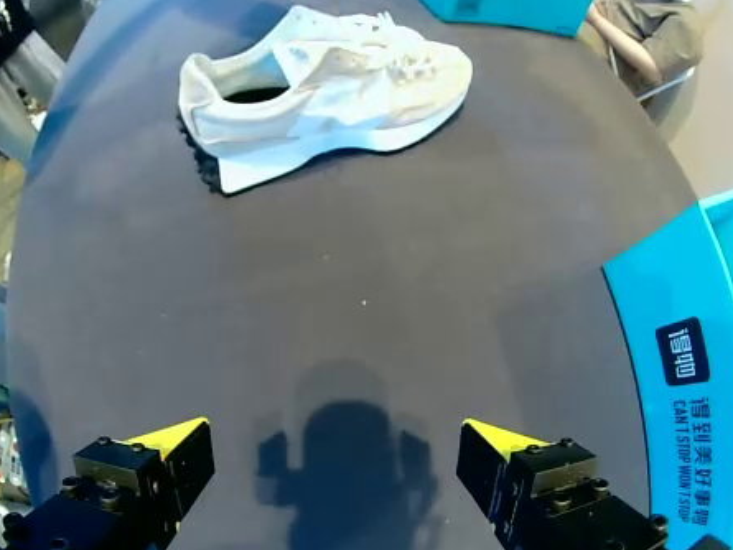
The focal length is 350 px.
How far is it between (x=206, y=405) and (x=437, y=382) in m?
0.179

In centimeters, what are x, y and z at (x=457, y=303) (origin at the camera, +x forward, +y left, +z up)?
(27.3, -7.3, -2.3)

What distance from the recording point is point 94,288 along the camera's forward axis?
0.254m

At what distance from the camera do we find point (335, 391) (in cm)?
24.5

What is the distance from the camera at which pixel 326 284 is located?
0.890 ft

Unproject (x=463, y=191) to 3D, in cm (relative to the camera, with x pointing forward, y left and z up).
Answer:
(30.9, -9.1, 7.8)

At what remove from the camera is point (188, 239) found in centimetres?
27.6

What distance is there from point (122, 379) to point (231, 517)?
0.148 meters

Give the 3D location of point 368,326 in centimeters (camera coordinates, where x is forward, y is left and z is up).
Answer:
(26.2, -0.1, -3.9)

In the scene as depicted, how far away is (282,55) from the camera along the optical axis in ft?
0.749

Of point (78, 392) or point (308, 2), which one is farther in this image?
point (308, 2)

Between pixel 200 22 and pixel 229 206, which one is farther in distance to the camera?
pixel 200 22

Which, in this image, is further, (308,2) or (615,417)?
(308,2)

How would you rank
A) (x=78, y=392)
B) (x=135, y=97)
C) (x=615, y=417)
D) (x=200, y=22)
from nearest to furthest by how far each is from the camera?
1. (x=78, y=392)
2. (x=615, y=417)
3. (x=135, y=97)
4. (x=200, y=22)

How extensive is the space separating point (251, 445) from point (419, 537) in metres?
0.151

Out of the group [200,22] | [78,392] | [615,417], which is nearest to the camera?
[78,392]

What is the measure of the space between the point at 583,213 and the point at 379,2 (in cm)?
43.2

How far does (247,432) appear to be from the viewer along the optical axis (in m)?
0.229

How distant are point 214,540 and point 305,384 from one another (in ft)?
0.512

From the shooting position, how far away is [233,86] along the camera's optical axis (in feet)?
0.853

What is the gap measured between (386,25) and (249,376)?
1.071 feet

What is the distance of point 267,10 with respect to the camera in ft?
1.339

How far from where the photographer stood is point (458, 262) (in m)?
0.285
